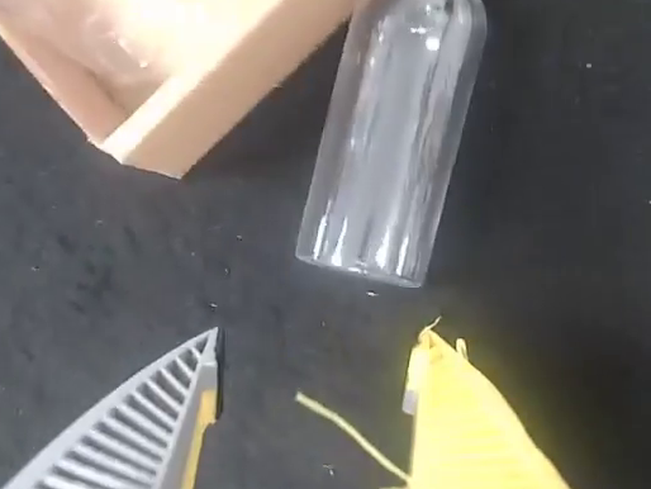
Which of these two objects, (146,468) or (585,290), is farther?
(585,290)

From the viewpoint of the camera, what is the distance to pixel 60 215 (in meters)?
0.221

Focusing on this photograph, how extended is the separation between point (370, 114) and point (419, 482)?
0.129m

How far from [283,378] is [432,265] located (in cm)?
6.7

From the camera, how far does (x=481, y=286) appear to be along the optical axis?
201 millimetres

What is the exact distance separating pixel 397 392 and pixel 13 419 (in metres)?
0.152

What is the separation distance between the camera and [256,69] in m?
0.178

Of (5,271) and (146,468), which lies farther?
(5,271)

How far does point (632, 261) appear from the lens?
195 millimetres

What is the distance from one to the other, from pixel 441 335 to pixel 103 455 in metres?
0.136

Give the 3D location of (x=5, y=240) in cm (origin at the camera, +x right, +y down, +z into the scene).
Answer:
(-12.8, -0.2, 22.3)

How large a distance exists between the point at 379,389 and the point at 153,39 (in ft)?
0.505

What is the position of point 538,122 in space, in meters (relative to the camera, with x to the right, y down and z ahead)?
(0.071, -0.041, 0.200)

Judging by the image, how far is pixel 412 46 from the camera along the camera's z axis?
185mm

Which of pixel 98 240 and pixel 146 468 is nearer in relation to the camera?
pixel 146 468

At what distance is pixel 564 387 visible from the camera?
19.6 cm

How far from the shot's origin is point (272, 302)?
20.9 cm

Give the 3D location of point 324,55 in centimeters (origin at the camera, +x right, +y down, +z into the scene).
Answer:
(0.0, -6.8, 20.9)

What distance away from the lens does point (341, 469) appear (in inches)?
8.04

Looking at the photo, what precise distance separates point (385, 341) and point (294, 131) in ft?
0.270

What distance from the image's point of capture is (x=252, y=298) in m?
0.210
